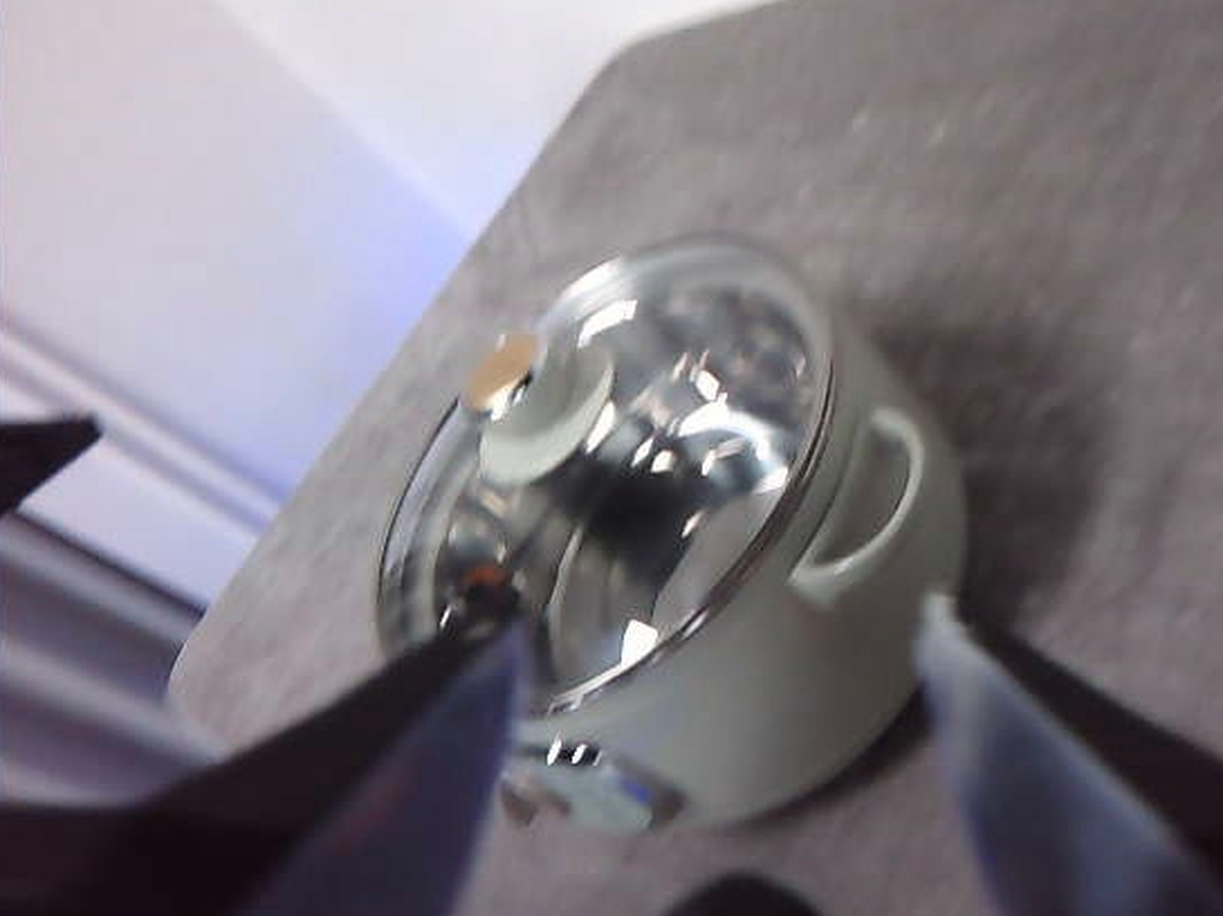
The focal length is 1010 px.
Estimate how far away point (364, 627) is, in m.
0.70
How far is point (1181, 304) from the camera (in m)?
0.47
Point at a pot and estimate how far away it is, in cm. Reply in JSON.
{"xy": [705, 490], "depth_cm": 52.4}
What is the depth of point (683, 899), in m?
0.43
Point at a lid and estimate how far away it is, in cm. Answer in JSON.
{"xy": [615, 459], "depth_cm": 50.9}
